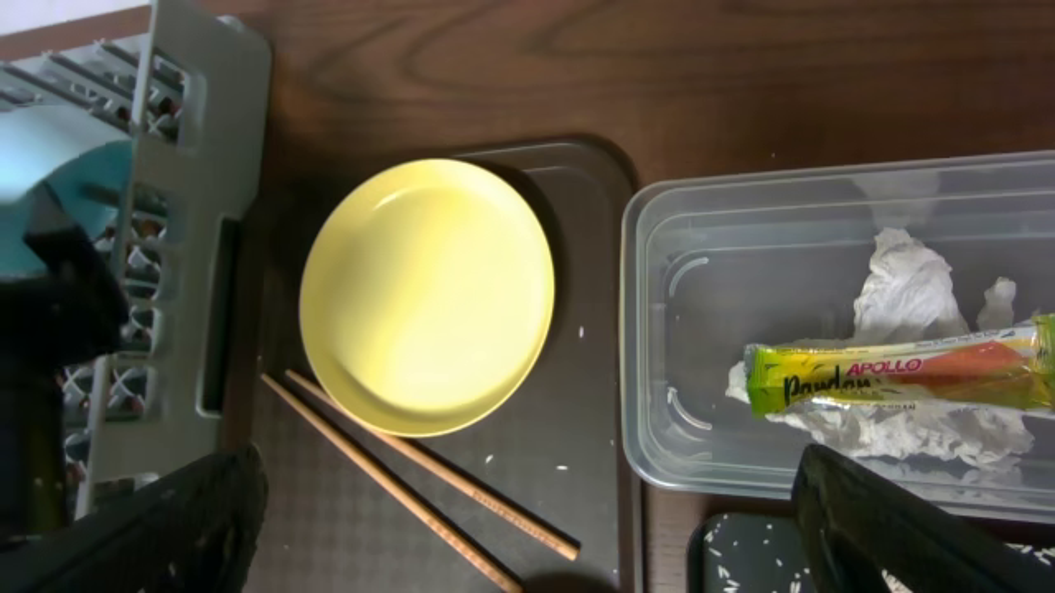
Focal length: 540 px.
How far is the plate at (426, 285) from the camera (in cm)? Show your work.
Physical span ≈ 18.7 cm
Edges: (426, 160), (426, 435)
Span in the image = 435 − 160 = 275 px
Depth = focal length × physical span ÷ span in the image = 540 × 18.7 ÷ 275 = 36.7 cm
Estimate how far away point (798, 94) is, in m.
0.33
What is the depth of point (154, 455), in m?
0.35
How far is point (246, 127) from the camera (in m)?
0.43
